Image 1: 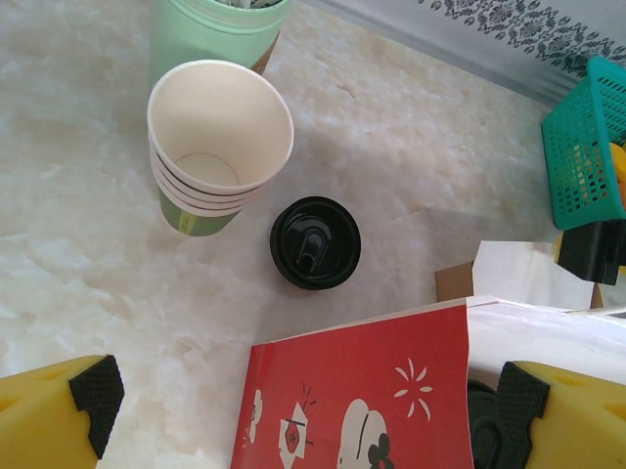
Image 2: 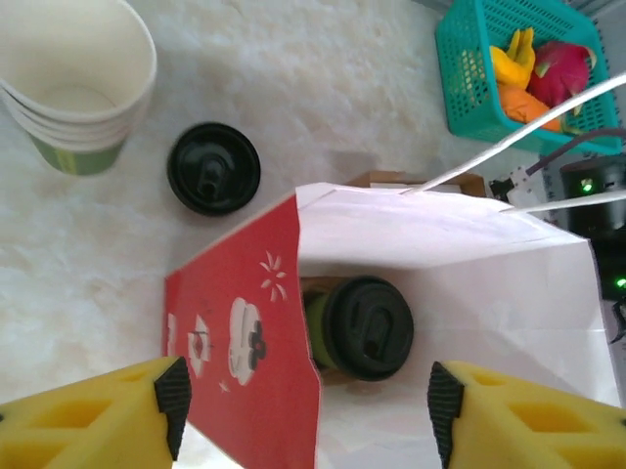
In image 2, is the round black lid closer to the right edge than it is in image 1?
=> No
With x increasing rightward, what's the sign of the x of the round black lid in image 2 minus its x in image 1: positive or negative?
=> Negative
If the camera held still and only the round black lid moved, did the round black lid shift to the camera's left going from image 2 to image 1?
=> No
